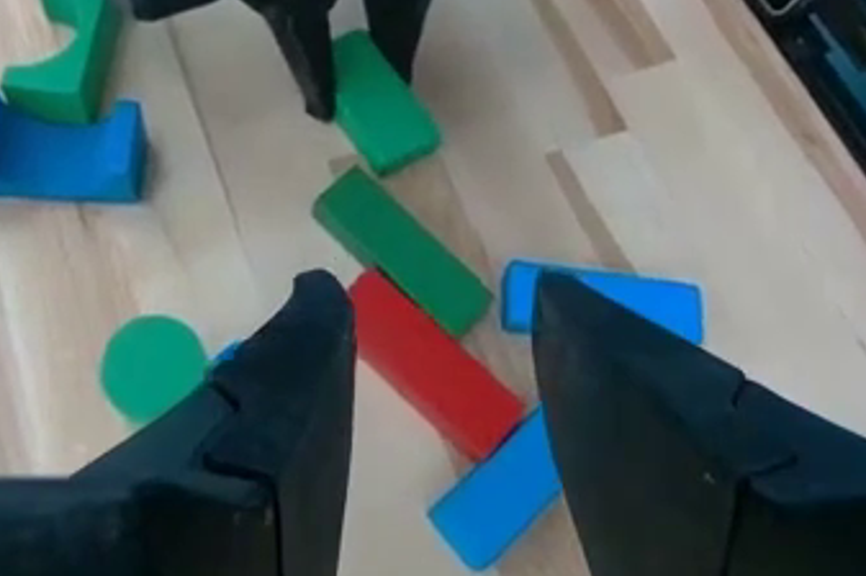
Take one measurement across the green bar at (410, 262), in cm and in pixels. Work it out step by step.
Actual span ~ 7.4 cm
Edges: (331, 187), (475, 323)
Span in pixels = sqrt((475 - 331)**2 + (323 - 187)**2) = 198 px
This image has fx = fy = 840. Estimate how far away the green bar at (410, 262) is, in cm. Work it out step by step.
Distance = focal length * actual span / span in pixels = 840 * 7.4 / 198 = 31.4 cm
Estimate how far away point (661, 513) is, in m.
0.071
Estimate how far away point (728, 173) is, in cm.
36.4
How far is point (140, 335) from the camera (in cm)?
23.9
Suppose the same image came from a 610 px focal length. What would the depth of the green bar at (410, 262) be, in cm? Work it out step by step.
Distance = focal length * actual span / span in pixels = 610 * 7.4 / 198 = 22.8 cm
